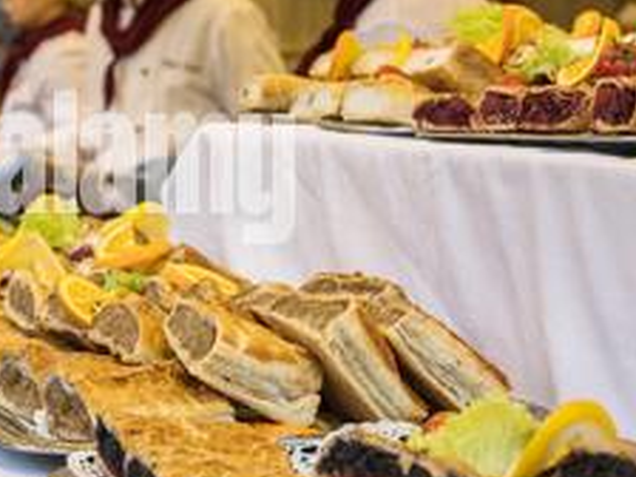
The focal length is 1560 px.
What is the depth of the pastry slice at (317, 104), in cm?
312.6
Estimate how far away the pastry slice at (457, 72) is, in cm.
293.9
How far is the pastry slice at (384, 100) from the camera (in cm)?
291.2
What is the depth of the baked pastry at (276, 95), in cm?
342.2
